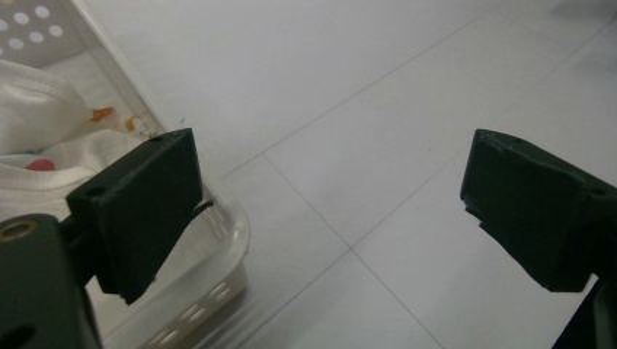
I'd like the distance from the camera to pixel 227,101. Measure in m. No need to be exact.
About 0.26 m.
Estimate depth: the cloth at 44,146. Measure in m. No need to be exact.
About 0.17 m.
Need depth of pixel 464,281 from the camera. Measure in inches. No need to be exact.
About 7 in.
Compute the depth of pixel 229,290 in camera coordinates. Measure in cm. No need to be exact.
About 16 cm.
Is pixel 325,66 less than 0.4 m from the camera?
Yes.
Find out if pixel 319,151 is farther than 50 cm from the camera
No.
